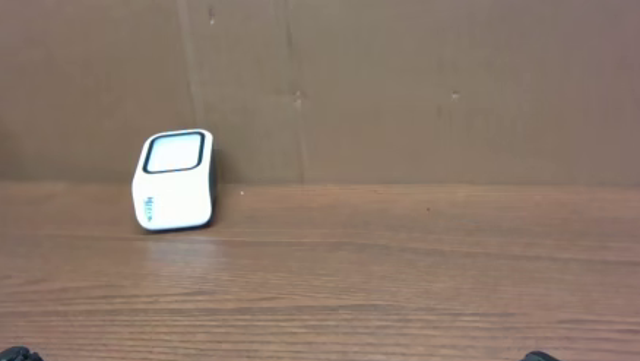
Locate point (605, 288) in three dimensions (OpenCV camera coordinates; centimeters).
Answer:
(23.6, 9.0, 40.4)

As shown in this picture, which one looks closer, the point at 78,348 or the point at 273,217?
the point at 78,348

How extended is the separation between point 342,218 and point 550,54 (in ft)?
0.945

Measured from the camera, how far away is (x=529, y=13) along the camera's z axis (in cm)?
52.5

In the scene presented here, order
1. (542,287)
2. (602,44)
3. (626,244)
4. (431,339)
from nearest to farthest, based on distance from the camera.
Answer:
(431,339) < (542,287) < (626,244) < (602,44)

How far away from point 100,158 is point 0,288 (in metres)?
0.296

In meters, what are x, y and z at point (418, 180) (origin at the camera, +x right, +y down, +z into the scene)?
(0.126, 0.001, 0.624)

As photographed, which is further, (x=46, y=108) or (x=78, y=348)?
(x=46, y=108)

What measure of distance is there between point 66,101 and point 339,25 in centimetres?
42.5

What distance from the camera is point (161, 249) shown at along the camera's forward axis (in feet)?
1.688

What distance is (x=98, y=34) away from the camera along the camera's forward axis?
634 mm

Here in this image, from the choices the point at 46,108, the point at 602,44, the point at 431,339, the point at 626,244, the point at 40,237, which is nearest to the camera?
the point at 431,339

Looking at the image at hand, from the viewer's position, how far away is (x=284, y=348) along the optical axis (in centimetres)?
36.0

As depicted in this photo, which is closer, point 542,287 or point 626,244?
point 542,287

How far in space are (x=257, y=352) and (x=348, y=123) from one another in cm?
33.8

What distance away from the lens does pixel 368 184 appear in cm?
63.2

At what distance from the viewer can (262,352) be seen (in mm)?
356

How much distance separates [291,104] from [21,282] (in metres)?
0.372

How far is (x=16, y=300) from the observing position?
0.439 m

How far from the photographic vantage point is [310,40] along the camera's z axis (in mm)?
580

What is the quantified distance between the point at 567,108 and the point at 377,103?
0.212 metres

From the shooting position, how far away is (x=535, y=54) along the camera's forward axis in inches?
21.23

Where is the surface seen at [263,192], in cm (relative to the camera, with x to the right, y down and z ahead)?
(-7.6, 1.6, 63.6)
